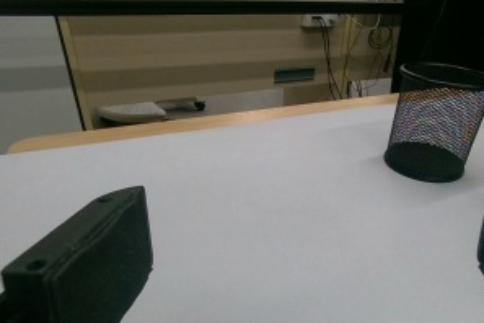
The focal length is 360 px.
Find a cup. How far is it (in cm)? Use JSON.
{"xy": [445, 90], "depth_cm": 30.7}
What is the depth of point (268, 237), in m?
0.267
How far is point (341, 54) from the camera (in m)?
1.665
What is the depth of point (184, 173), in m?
0.343
